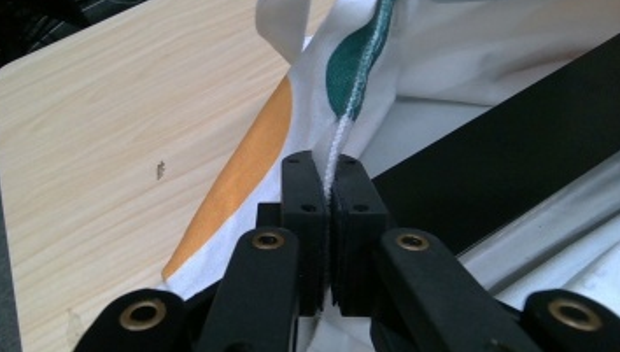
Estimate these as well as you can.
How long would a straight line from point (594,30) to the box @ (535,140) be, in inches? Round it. 4 inches.
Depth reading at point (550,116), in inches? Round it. 7 inches.
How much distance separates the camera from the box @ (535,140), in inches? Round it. 7 inches.
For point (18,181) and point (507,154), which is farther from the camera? Point (18,181).
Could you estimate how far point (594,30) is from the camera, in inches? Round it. 8 inches.
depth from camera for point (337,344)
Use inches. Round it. 7 inches.
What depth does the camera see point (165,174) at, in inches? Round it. 10 inches.
